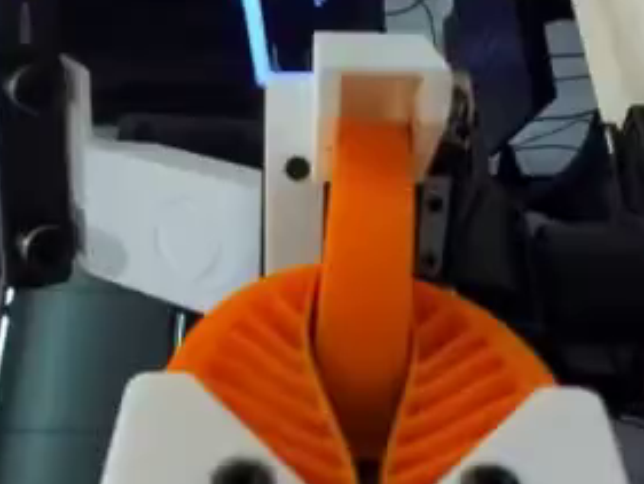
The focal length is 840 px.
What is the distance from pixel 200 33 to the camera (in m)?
3.295

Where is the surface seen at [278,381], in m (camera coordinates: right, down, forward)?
(-0.007, 0.022, 0.129)

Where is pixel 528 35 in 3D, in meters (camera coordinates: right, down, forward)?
(0.215, -0.215, 0.873)

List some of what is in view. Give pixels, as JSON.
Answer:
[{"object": "holder", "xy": [379, 102]}]

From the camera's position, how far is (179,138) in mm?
349

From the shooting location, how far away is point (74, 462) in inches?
120.54

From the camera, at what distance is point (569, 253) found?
0.403 m

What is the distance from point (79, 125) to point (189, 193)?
0.195 feet

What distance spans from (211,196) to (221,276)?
3.0 cm

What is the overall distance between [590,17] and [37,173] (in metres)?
0.404

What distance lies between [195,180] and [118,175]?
37 mm

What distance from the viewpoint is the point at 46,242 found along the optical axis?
34.4cm

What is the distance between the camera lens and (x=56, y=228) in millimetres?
342

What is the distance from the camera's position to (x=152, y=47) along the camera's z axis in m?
3.288

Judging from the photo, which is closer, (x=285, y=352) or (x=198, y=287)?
(x=285, y=352)

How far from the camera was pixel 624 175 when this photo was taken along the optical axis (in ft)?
1.518
